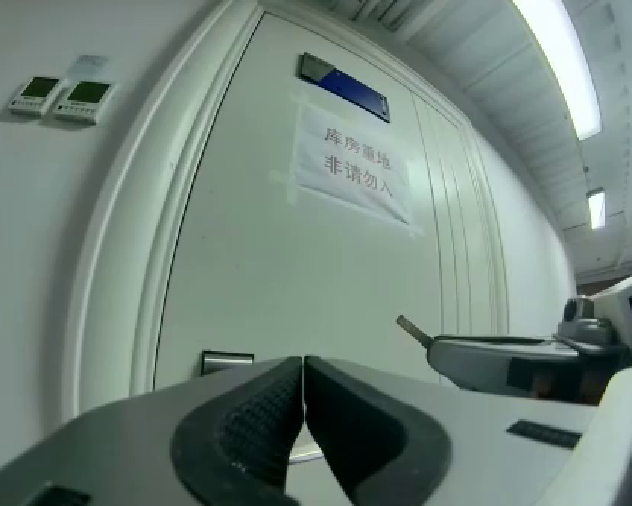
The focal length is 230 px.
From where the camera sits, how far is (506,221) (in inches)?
35.02

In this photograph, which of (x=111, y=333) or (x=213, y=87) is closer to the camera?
(x=111, y=333)

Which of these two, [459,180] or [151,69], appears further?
[459,180]

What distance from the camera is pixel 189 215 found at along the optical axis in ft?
0.951

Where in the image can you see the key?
(412, 328)

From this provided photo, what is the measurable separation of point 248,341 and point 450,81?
171.9 centimetres

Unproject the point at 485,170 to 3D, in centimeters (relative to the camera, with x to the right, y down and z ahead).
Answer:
(72.3, -34.1, 83.2)

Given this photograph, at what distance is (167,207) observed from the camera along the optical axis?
0.889ft

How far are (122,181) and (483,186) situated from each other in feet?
3.623

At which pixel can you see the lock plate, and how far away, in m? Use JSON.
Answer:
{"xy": [225, 362], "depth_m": 0.269}

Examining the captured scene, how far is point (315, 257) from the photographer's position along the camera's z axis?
1.228 feet

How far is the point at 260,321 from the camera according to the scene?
1.017 feet

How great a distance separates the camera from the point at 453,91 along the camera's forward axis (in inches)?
42.26

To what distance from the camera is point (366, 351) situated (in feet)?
1.268

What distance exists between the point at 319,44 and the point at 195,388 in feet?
2.663

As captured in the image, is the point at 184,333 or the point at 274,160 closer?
the point at 184,333

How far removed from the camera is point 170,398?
0.058 m

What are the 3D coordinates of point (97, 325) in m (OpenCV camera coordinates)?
(-0.246, 0.086, 0.190)

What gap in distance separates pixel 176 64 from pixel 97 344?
45.3 cm
